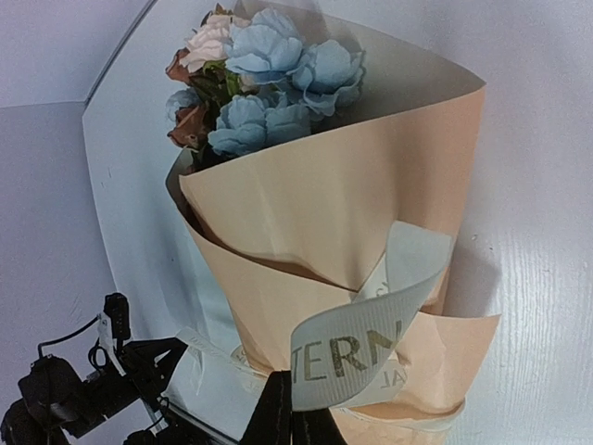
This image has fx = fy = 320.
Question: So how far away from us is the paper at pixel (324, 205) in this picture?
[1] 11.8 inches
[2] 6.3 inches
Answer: 2

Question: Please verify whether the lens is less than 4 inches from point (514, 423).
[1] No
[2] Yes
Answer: 1

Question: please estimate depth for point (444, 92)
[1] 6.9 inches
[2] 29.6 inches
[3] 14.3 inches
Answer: 1

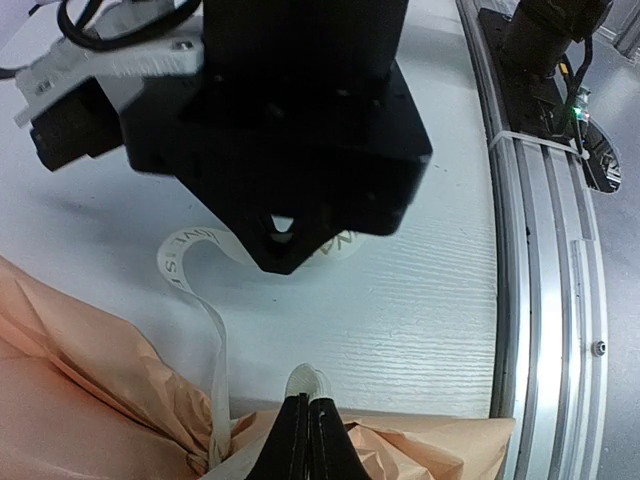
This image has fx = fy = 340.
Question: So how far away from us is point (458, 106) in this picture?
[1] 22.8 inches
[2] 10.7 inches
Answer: 2

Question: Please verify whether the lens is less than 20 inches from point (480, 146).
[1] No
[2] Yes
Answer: 2

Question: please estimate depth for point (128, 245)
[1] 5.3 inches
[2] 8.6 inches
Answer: 2

